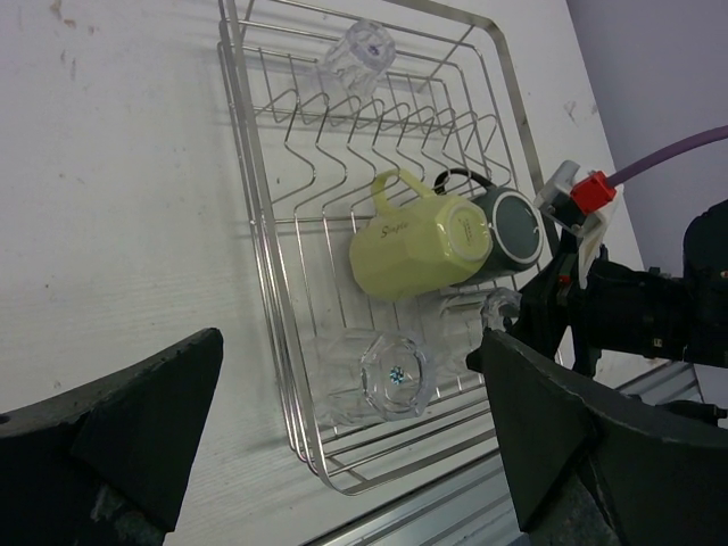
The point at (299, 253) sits 42.4 centimetres from the camera.
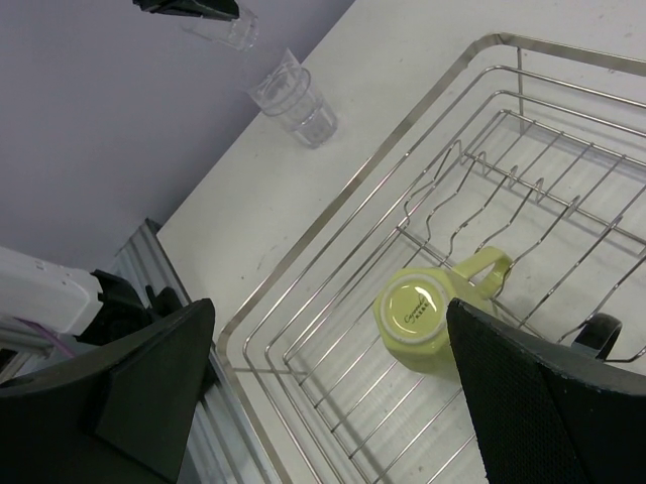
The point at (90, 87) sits 58.8 centimetres from the camera.
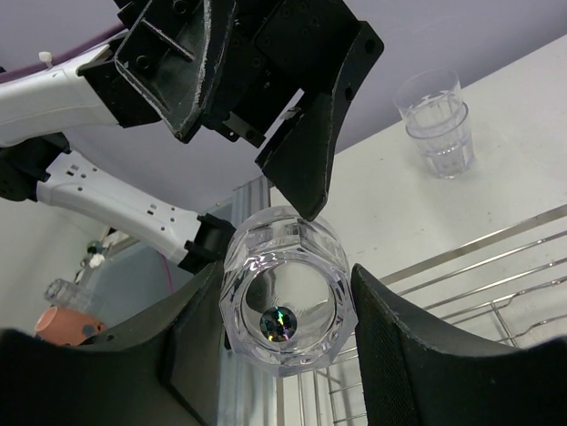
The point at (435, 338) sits 7.4 centimetres from the camera.
